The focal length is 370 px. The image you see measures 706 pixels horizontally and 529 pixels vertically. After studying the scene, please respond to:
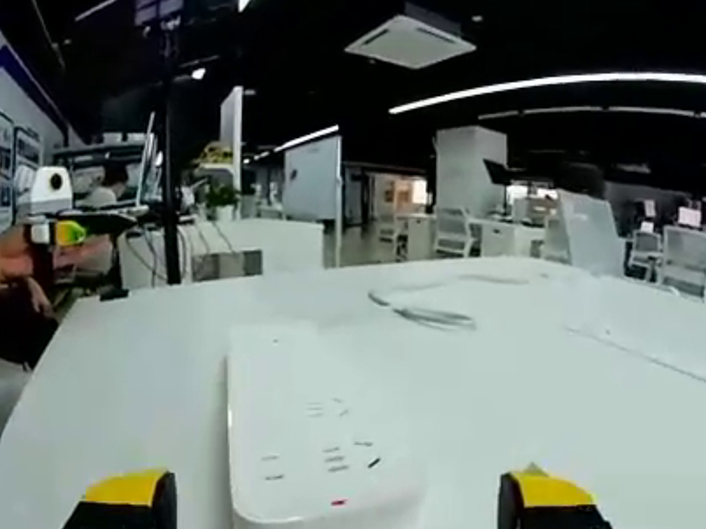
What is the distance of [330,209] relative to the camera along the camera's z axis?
2536mm

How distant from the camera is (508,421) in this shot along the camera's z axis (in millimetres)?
217

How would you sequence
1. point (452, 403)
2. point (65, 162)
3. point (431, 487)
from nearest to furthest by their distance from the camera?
point (431, 487)
point (452, 403)
point (65, 162)

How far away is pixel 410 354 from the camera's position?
0.328 meters

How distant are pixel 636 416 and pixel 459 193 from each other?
6377 millimetres

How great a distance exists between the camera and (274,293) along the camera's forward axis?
1.773ft

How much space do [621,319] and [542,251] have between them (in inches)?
123.21

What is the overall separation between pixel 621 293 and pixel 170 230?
1173mm

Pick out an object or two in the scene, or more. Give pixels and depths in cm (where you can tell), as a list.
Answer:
- flat sheet [656,356]
- white table [689,465]
- white power strip [312,445]: 13.4 cm

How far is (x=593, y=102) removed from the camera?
13.565ft

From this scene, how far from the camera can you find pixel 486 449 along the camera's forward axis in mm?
188

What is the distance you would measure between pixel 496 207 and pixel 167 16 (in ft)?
20.001

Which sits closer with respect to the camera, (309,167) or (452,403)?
(452,403)

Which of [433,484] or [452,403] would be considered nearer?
[433,484]

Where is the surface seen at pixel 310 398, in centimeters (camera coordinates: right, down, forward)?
(-2.1, 6.6, 17.4)

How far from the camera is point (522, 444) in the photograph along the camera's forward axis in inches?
7.50

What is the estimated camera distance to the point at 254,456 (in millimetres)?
124

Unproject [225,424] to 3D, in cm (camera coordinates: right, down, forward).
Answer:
(-8.0, 9.8, 20.4)
